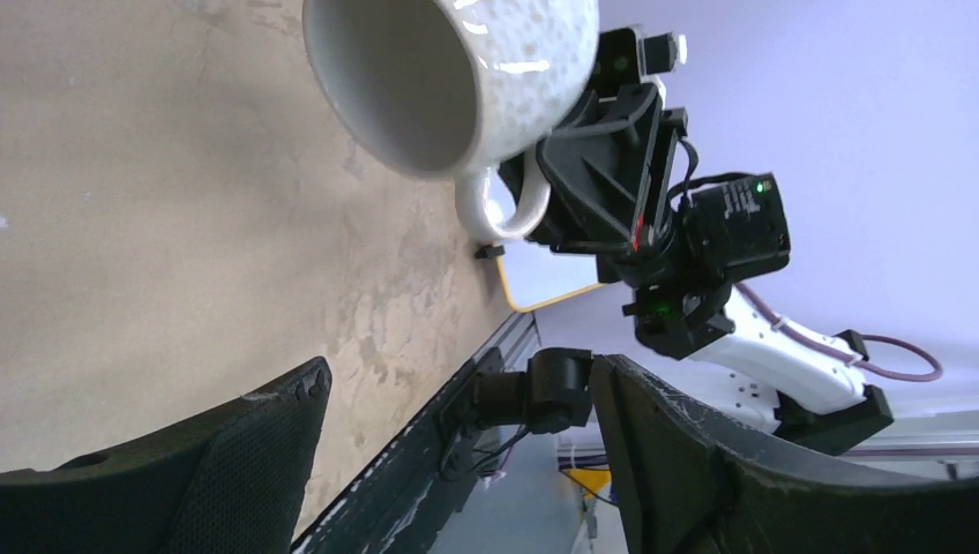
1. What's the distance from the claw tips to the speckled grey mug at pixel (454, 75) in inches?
approx. 4.3 inches
